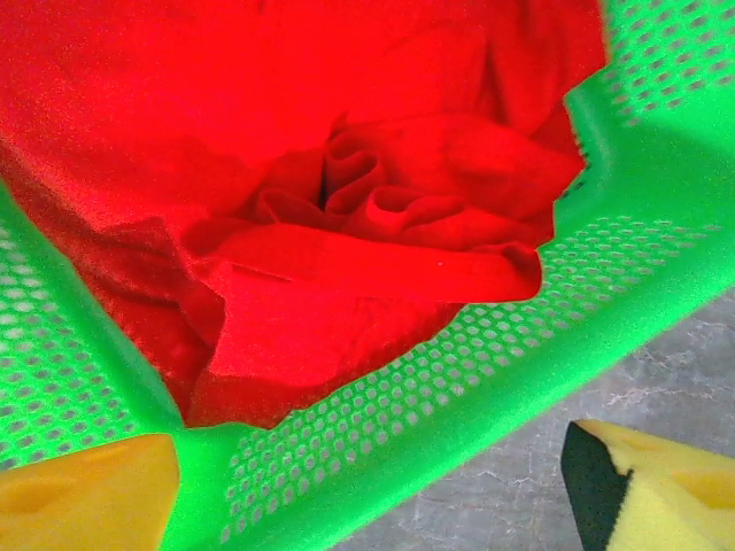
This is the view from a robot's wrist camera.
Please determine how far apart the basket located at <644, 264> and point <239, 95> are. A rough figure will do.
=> 7 in.
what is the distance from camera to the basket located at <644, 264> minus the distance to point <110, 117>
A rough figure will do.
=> 2 in.
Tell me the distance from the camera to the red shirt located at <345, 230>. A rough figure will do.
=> 7 in.
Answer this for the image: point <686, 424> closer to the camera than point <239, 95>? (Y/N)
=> N.
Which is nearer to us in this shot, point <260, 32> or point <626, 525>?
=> Point <626, 525>.
